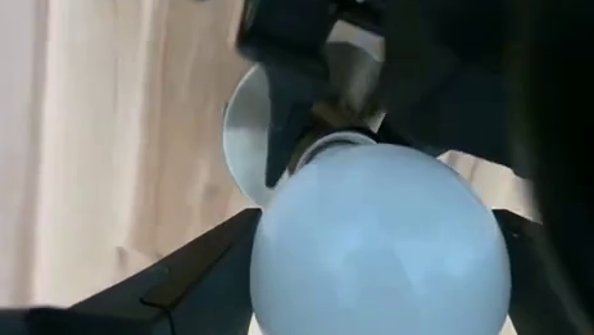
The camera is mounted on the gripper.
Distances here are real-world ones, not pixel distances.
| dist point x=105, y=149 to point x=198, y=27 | 7.8 cm. |
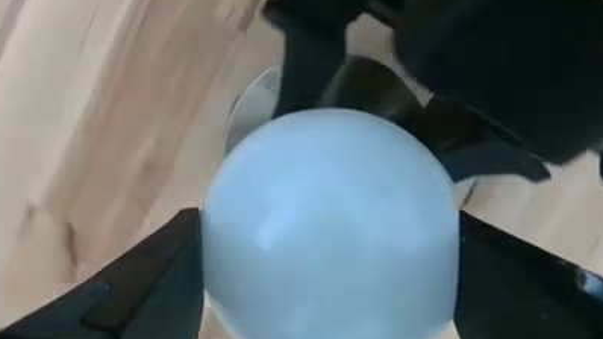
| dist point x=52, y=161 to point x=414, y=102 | 15.7 cm. |
